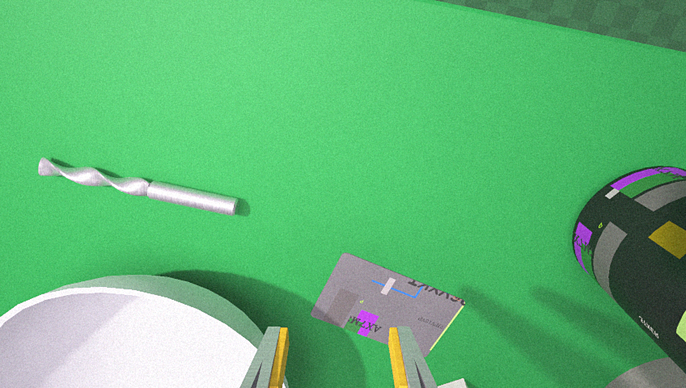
Depth-wise, along the approach, the drill bit at (145, 188) lies in front of the fingers by 10.2 cm.
In the camera picture, the vertical way to aim at the bowl at (127, 337) is down.
For the jaws to point directly at pixel (165, 87), the camera frame direction is up.
Expressed in the hand's own frame, the displacement to pixel (638, 162) is 15.9 cm to the right, 1.8 cm up and 10.1 cm forward.
Only counting the approach direction, the card at (384, 303) is forward of the fingertip plane by 10.2 cm.
The lateral move that lines the hand up with the drill bit at (145, 188) is 10.5 cm to the left.
